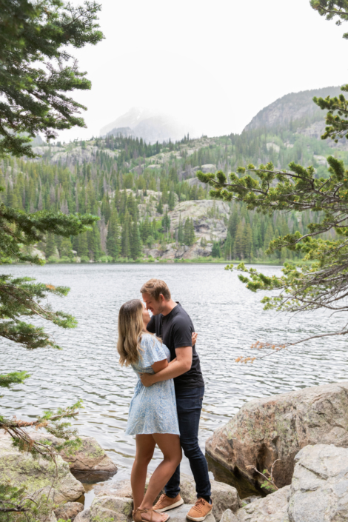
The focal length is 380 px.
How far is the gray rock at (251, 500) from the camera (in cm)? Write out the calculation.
Opposite edges: (241, 504), (261, 495)
Actual size: about 37.2 cm
Size in the image = sqrt((261 - 241)^2 + (504 - 495)^2) = 22 px
Depth = focal length * actual size / size in the image = 380 * 37.2 / 22 = 642.5 cm
